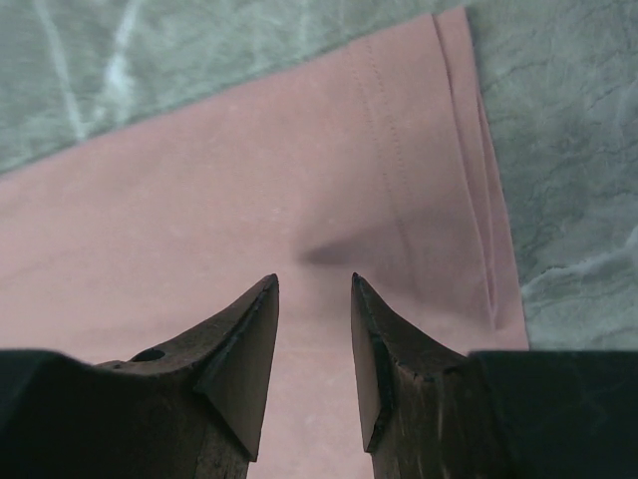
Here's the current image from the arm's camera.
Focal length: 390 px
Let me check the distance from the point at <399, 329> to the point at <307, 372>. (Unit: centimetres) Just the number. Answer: 10.9
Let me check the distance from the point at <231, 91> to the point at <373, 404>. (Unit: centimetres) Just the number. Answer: 12.0
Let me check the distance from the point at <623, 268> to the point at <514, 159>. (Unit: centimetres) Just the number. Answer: 5.6
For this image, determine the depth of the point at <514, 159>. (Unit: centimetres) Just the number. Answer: 13.2
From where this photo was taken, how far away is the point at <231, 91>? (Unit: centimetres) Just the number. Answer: 14.7
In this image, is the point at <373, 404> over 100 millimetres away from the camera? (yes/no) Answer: no
